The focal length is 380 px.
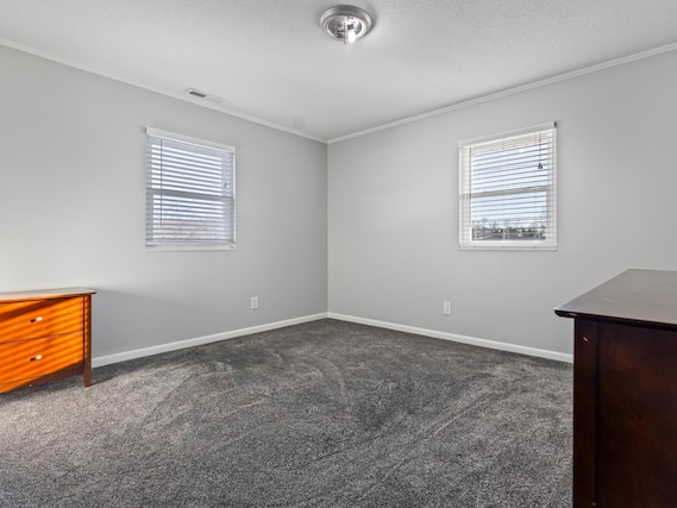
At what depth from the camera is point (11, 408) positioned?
7.49 feet

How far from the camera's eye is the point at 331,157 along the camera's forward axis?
4.93 meters

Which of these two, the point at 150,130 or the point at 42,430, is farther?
the point at 150,130

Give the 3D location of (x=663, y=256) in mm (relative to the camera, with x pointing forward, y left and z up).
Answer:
(2638, -2321, -17)

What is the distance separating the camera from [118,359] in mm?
3150

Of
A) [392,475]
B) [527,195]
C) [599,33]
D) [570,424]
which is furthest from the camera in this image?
[527,195]

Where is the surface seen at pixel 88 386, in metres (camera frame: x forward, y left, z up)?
(2.62, 1.70, -0.90)

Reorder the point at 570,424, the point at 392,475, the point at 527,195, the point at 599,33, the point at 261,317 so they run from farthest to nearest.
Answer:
the point at 261,317, the point at 527,195, the point at 599,33, the point at 570,424, the point at 392,475

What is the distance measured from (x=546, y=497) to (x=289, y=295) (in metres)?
3.42

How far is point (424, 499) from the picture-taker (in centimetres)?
144

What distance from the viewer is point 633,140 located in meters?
2.74

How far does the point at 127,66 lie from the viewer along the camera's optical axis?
2.96 m

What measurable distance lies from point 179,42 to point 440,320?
10.8 ft

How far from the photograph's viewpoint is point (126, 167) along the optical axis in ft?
10.6

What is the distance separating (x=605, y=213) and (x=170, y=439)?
130 inches

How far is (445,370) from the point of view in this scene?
9.50 feet

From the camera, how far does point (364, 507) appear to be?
140 centimetres

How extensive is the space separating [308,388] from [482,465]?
1.24 metres

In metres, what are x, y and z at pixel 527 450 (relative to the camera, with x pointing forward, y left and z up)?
(1.77, -0.90, -0.93)

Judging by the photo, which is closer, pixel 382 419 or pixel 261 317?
pixel 382 419

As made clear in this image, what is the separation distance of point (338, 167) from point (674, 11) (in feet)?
10.9

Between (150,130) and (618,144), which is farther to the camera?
(150,130)

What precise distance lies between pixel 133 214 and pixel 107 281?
591 mm
